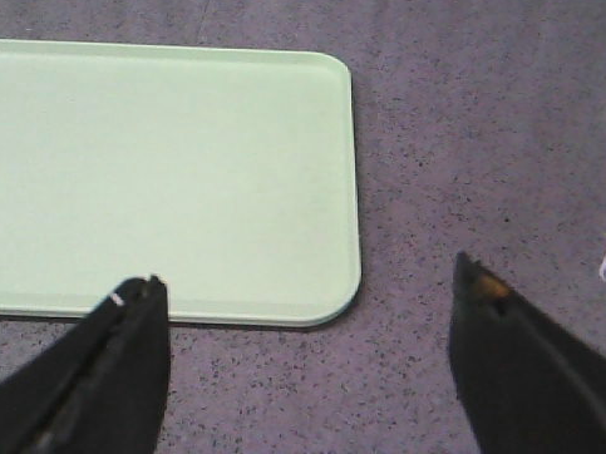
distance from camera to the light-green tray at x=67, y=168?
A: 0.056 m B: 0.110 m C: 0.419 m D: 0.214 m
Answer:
C
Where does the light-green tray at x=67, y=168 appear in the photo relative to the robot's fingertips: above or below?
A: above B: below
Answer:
A
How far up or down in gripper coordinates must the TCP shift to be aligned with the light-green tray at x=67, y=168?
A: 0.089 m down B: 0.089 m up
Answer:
A
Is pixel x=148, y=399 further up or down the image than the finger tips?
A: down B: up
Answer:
A
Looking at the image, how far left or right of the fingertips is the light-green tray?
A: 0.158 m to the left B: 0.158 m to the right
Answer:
A
